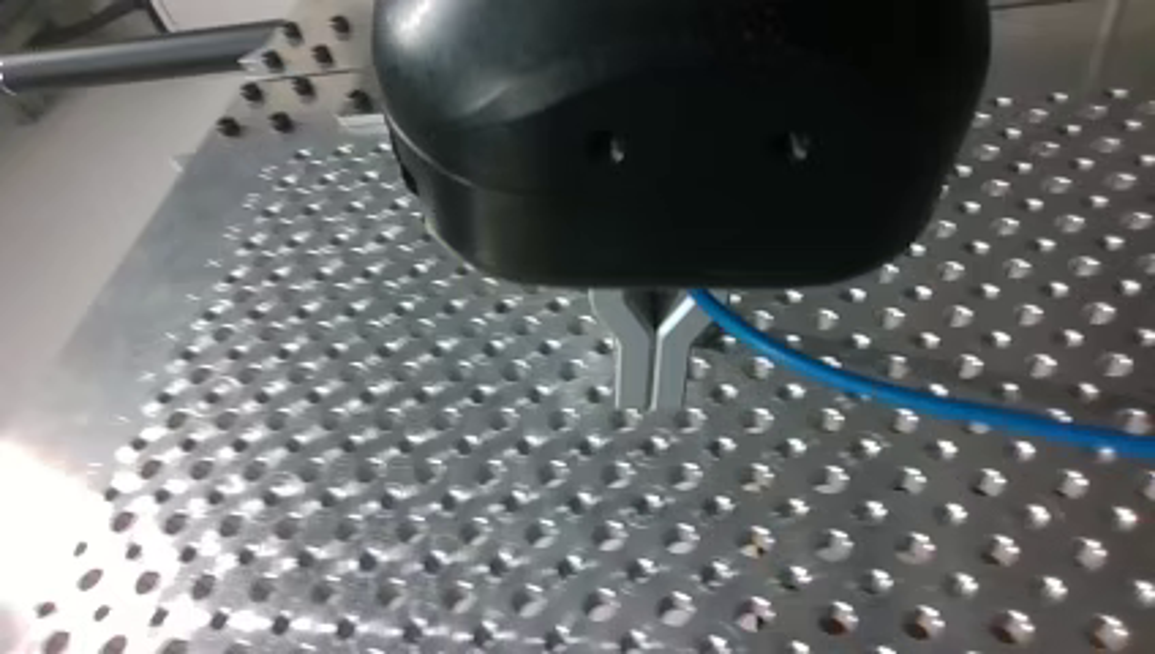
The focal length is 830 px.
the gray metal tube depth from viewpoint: 55 centimetres
